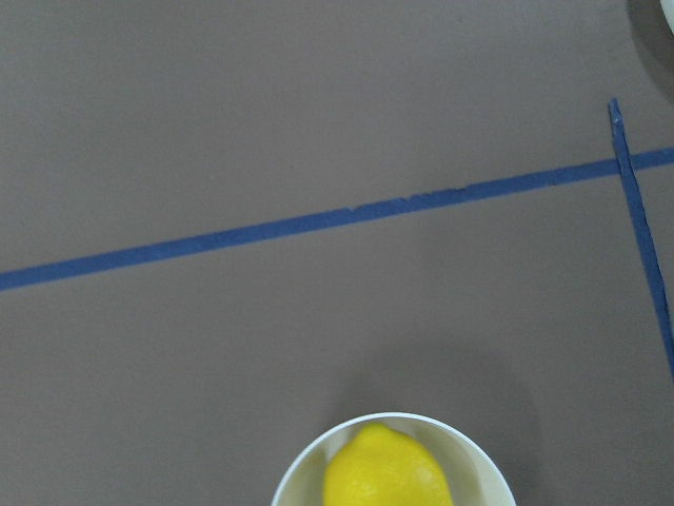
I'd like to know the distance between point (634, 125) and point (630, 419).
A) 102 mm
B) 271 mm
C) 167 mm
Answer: C)
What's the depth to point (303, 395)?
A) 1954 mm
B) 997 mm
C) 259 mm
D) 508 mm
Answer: C)
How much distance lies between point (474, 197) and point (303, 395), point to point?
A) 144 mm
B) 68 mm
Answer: A)
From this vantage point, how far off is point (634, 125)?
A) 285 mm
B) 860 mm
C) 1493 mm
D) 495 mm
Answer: A)
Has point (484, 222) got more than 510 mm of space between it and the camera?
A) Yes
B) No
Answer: B)
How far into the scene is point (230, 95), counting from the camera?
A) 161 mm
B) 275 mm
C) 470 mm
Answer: B)
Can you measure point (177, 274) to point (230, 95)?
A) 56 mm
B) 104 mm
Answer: B)
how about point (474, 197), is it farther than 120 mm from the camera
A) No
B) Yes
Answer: B)
